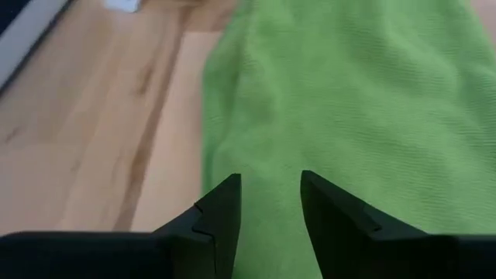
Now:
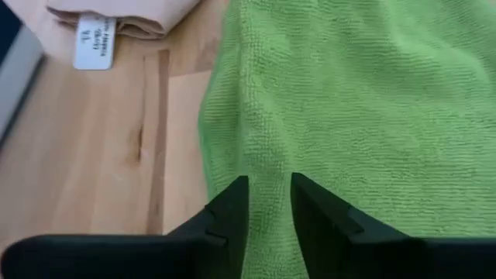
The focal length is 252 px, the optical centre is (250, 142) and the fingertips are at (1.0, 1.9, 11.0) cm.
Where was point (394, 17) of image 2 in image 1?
[389, 15]
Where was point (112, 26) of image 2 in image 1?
out of view
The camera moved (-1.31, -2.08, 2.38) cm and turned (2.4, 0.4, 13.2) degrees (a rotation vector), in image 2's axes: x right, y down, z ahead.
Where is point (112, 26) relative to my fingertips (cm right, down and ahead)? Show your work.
Match in image 1: out of view, so can't triangulate
Depth by eye ≈ 20.7 cm
Right of the camera = (x - centre x) · depth / focal length = (112 - 250) · 20.7 / 252 = -11.3 cm
Down from the camera = (y - centre y) · depth / focal length = (26 - 142) · 20.7 / 252 = -9.5 cm
From the fingertips = (right, down, depth) - fingertips = (-11.3, -9.5, 20.7) - (1.0, 1.9, 11.0) = (-12.3, -11.4, 9.7) cm
Would closing now pinch that exact spot? no
